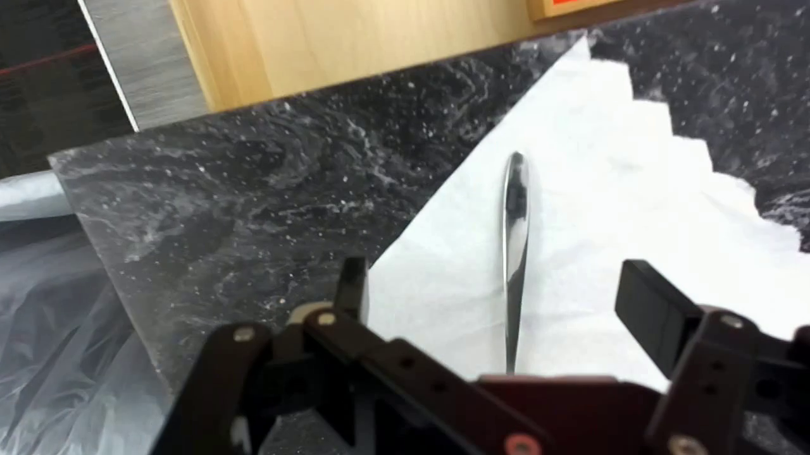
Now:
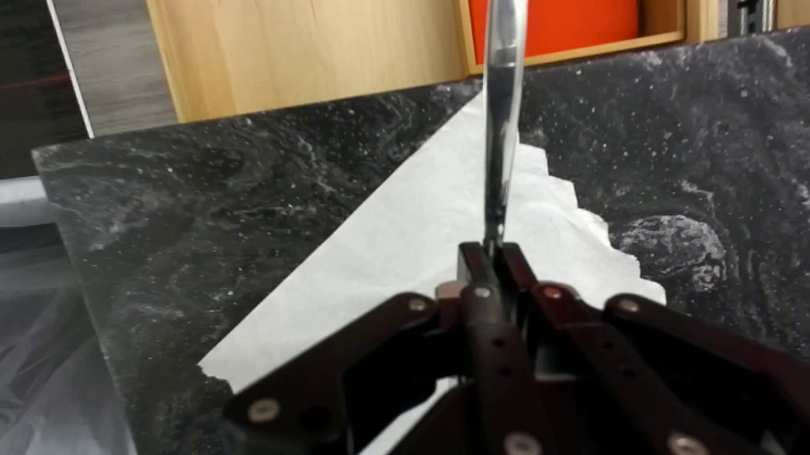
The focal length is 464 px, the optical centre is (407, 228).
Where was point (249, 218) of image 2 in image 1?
[296, 218]
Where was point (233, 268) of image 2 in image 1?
[283, 274]
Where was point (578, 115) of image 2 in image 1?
[710, 67]
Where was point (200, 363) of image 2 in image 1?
hidden
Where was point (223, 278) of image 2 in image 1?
[273, 285]
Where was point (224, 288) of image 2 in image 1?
[275, 296]
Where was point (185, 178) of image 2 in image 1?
[220, 177]
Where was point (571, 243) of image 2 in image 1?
[693, 230]
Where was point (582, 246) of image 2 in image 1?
[707, 233]
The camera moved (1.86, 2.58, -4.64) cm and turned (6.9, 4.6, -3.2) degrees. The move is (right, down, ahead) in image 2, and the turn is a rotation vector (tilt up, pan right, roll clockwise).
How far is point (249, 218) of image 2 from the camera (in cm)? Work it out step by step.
In image 1: (296, 218)
Lens distortion: small
Without the rotation = (296, 218) rotated by (-6.9, -4.6, 3.2) degrees = (254, 267)
Parallax in y = 267 - 218 = 49 px
Pixels from centre = 267 - 228 = 39 px
Depth = (focal length * move down - pixels from centre * move ahead) / parallax = (464 * 2.58 - 39 * (-4.64)) / 49 = (1197.12 - (-180.96)) / 49 = 1378.08 / 49 = 28.1 cm
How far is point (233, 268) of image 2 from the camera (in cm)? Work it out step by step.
In image 1: (283, 274)
Lens distortion: small
Without the rotation = (283, 274) rotated by (-6.9, -4.6, 3.2) degrees = (235, 325)
Parallax in y = 325 - 268 = 57 px
Pixels from centre = 325 - 228 = 97 px
Depth = (focal length * move down - pixels from centre * move ahead) / parallax = (464 * 2.58 - 97 * (-4.64)) / 57 = (1197.12 - (-450.08)) / 57 = 1647.2 / 57 = 28.9 cm
